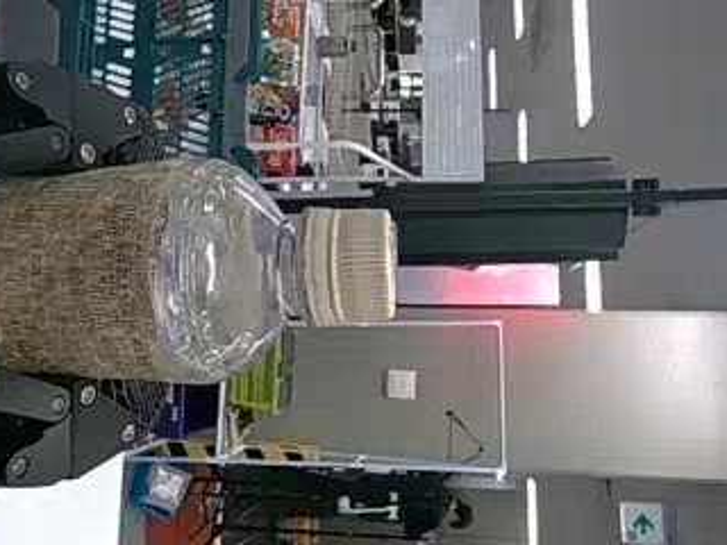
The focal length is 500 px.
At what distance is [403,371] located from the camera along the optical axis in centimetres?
221.2

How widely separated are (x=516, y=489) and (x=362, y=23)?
7.235 meters

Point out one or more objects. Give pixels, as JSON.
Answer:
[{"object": "clear-shouldered bottle", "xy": [55, 273]}]

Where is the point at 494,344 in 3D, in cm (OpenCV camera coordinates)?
(57.3, 31.6, 218.9)

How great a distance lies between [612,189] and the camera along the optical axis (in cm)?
148.5

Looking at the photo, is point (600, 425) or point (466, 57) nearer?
point (466, 57)

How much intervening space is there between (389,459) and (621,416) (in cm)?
98.8

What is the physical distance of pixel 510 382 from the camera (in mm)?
2158

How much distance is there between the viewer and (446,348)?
86.96 inches

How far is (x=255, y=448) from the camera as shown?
7.114 ft

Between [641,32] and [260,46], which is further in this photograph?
[641,32]

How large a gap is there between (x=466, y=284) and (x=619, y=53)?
96.89 inches

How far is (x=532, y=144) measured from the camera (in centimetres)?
564.3

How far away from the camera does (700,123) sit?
2.585 metres

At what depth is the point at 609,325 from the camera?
2.144m

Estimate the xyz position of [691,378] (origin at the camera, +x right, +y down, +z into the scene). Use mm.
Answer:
(1364, 440, 2074)

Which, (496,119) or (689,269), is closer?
(689,269)

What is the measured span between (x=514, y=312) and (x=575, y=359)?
322 millimetres
